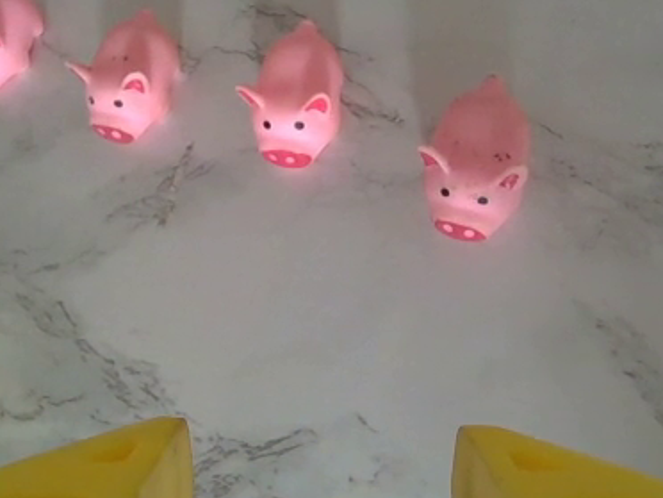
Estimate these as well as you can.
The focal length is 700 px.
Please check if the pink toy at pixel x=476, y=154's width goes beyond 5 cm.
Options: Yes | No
No
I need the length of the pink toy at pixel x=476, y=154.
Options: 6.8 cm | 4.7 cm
4.7 cm
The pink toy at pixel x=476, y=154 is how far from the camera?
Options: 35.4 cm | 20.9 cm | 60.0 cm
20.9 cm
